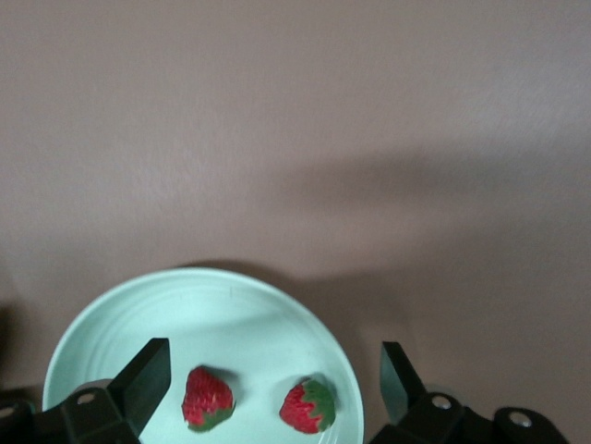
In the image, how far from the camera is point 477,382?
0.778 feet

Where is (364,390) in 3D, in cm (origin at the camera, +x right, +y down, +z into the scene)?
(4.5, 11.1, 24.1)

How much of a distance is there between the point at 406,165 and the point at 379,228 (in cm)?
4.2

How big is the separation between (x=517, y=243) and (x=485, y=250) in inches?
0.81

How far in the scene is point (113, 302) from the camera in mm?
216

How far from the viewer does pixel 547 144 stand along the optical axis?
0.215 metres

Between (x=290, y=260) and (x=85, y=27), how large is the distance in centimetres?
18.7

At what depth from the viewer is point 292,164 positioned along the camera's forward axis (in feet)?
0.722

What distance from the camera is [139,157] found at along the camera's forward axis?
222 millimetres

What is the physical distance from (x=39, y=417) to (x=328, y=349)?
15.2cm

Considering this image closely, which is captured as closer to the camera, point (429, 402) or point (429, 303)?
point (429, 402)

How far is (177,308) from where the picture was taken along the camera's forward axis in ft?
0.752

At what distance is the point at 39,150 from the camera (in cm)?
22.3

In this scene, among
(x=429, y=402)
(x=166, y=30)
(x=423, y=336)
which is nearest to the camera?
(x=429, y=402)

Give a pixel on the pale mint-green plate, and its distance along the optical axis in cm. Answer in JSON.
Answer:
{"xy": [184, 289], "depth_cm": 22.3}

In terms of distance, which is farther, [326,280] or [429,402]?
[326,280]

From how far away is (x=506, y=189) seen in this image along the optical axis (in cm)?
21.9

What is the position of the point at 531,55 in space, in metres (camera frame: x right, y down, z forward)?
(0.137, -0.100, 0.208)
